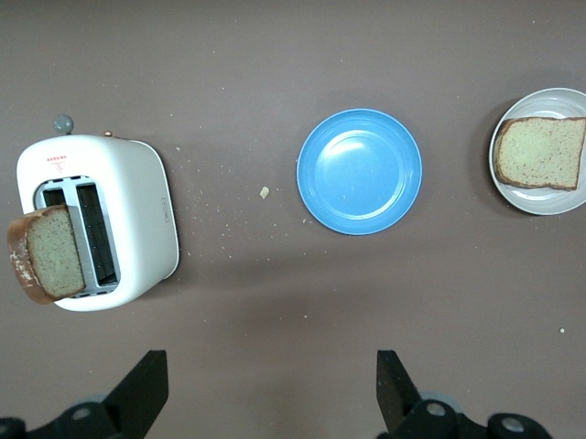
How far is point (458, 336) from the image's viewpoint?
623 millimetres

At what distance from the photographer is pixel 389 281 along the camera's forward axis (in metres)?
0.609

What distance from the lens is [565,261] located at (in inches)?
23.79

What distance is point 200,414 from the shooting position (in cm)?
64.3

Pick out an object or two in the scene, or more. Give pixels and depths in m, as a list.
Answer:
- toaster [137, 219]: 0.452 m

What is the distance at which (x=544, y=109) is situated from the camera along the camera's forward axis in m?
0.562

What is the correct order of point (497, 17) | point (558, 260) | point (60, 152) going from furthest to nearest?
point (558, 260) > point (497, 17) > point (60, 152)

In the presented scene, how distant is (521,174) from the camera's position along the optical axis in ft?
1.845

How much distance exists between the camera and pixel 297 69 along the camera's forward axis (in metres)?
0.562

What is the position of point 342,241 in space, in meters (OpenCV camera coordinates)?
(0.079, 0.031, 0.600)

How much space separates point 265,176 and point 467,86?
1.166ft

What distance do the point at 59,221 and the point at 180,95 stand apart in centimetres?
27.0

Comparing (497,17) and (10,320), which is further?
(10,320)

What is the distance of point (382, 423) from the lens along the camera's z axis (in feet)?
2.119

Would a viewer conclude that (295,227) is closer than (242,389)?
Yes

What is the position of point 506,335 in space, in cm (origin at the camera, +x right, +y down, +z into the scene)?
(37.3, 19.8, 62.3)

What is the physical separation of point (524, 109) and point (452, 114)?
0.110 m

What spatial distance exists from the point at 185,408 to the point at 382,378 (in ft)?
2.033
